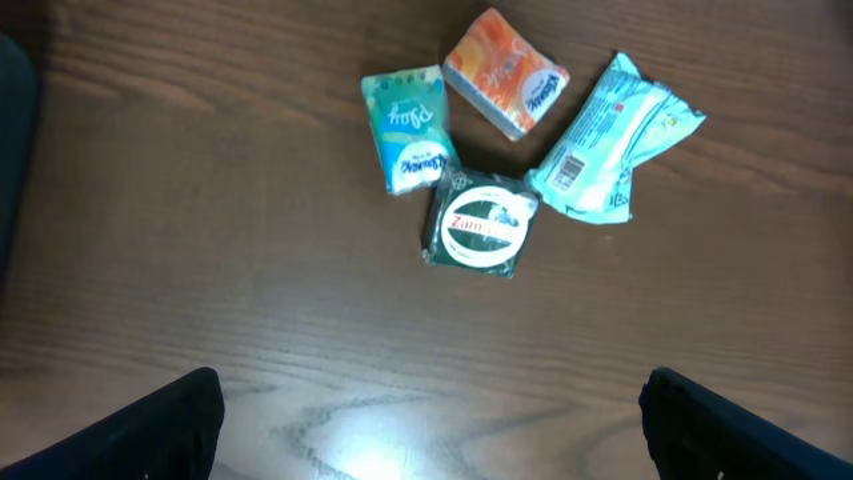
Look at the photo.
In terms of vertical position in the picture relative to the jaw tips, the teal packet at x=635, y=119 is further up.
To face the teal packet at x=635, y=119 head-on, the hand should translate 138 mm to the right and 18 mm up.
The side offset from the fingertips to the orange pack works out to 46 mm to the right.
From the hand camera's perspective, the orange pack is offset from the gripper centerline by 47 mm up.
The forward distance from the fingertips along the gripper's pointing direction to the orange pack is 232 mm.
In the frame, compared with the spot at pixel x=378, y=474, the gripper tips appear higher.
